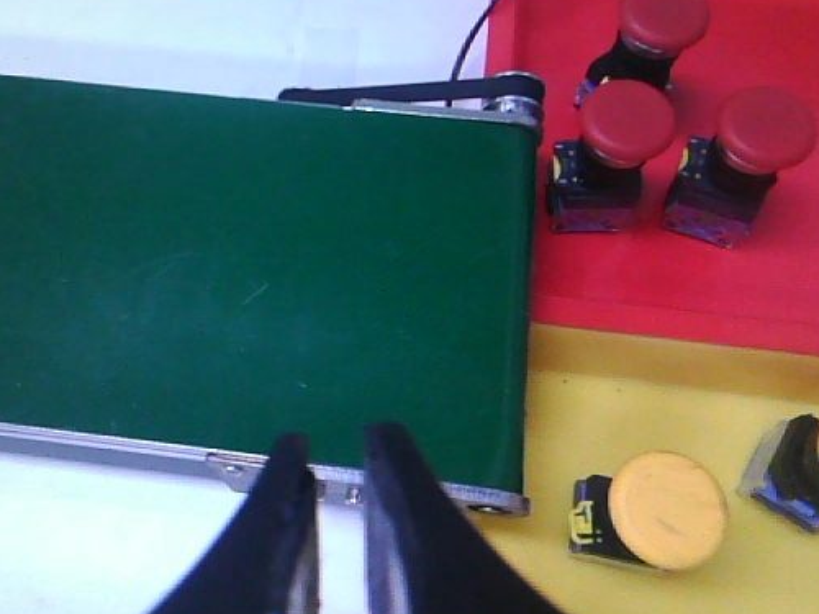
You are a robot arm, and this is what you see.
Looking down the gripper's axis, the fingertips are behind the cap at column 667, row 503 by 13 cm.
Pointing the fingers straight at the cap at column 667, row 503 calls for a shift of 11 cm right and 9 cm down.
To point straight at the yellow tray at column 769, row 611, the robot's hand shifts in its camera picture down.
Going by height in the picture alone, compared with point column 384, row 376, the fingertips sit lower.
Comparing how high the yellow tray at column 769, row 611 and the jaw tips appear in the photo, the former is lower.
